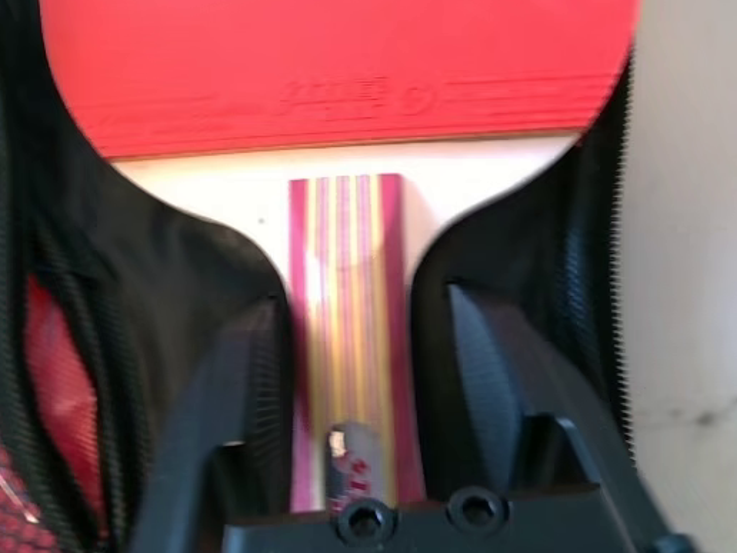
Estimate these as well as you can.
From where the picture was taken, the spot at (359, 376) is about 4.7 in away.
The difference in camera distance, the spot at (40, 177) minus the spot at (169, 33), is 1.0 in.
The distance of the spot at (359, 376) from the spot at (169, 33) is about 3.4 in.
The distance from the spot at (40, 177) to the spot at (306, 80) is 3.1 in.
